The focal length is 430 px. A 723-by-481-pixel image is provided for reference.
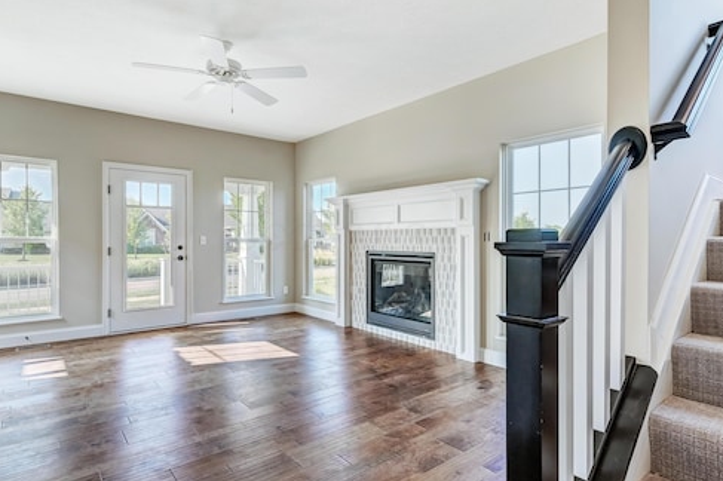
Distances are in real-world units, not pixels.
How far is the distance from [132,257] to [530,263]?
5.26 metres

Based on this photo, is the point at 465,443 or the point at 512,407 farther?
the point at 465,443

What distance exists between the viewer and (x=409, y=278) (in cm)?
500

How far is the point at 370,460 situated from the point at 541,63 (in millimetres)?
3368

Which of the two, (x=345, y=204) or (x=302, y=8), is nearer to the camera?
(x=302, y=8)

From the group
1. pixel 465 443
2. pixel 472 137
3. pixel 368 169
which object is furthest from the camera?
pixel 368 169

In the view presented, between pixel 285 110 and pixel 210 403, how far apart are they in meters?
3.43

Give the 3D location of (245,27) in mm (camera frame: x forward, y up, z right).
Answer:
(3062, 1566, -858)

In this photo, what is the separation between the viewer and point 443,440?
8.21 feet

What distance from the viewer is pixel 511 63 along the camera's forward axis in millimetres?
3842

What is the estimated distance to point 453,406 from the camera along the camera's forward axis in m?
3.03

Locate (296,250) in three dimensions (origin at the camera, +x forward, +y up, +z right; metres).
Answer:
(6.69, -0.15, -1.05)

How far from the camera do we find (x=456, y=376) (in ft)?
12.1

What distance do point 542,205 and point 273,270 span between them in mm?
3979

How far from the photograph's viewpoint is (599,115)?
3.42 m

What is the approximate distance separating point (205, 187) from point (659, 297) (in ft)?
17.5

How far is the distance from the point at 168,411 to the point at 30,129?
372 cm

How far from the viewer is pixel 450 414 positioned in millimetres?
2871

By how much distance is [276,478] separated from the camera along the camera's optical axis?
6.73 ft

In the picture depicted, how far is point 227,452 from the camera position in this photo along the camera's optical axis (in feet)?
7.51

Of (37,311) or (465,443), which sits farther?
(37,311)

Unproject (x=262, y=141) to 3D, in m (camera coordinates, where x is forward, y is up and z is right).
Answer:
(6.33, 1.49, -1.52)

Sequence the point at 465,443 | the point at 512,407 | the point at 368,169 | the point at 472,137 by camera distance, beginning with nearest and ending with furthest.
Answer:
the point at 512,407 < the point at 465,443 < the point at 472,137 < the point at 368,169
